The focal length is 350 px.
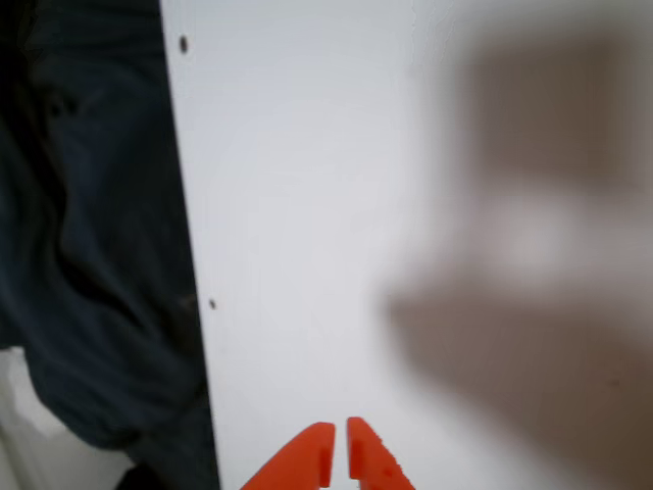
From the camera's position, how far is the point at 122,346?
0.467 meters

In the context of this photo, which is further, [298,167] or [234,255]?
[234,255]

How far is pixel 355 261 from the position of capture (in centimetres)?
15.1

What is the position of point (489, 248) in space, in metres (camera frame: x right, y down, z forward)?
(0.053, 0.000, 0.114)

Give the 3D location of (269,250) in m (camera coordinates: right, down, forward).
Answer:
(-0.029, 0.000, 0.187)

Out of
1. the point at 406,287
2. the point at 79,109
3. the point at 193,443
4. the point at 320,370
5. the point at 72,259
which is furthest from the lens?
the point at 193,443

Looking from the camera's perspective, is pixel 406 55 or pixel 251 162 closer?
pixel 406 55

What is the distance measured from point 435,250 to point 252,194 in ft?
0.326

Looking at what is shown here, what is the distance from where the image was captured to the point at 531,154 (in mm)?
99

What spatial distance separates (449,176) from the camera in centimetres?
11.5

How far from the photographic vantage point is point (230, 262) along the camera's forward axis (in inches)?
8.46

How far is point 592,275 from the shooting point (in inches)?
3.85

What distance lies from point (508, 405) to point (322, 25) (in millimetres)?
151

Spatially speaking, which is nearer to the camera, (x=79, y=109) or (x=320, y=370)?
(x=320, y=370)

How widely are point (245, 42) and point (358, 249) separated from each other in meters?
0.103

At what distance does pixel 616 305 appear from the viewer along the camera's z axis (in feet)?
0.314

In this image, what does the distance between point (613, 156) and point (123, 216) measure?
15.28 inches

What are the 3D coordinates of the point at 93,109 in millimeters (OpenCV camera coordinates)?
(-202, -123, 310)

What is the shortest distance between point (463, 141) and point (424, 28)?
0.118 feet

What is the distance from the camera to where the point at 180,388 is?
0.495 meters

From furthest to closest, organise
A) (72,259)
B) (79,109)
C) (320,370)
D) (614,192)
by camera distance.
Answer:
(72,259) > (79,109) > (320,370) > (614,192)

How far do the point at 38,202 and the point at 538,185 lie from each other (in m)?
0.536

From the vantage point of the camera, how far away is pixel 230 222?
0.665 ft
